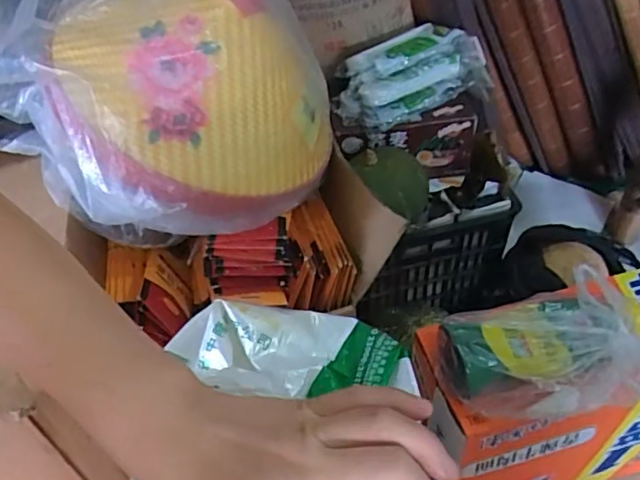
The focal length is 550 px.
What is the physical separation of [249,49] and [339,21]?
356 millimetres

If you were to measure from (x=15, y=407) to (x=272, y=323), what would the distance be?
0.857ft

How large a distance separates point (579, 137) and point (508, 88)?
24.8cm

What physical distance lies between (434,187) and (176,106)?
1.806 ft

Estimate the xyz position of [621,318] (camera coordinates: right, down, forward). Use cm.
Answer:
(33.7, 8.8, 61.1)

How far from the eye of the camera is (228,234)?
2.392 ft

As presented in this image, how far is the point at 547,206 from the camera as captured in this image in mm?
1461

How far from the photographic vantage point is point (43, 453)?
22.51 inches

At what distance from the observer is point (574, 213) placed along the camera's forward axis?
1462mm

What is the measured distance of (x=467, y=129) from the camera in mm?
1001

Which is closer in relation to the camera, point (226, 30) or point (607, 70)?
point (226, 30)

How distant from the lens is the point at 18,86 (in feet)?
2.199

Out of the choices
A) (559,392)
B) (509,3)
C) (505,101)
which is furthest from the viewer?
(505,101)

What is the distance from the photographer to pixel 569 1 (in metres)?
1.161

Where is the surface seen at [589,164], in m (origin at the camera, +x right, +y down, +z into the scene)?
(0.713, -0.200, 1.447)

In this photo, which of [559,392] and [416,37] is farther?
[416,37]

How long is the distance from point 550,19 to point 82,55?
98.3cm

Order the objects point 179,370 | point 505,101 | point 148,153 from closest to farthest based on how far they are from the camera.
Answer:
point 179,370 < point 148,153 < point 505,101

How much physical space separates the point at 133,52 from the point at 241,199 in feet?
0.715

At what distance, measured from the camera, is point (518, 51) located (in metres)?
1.268

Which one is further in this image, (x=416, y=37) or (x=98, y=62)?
(x=416, y=37)

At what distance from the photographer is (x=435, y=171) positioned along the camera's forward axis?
104.7 cm

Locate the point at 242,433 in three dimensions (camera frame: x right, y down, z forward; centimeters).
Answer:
(-3.6, 9.0, 25.3)
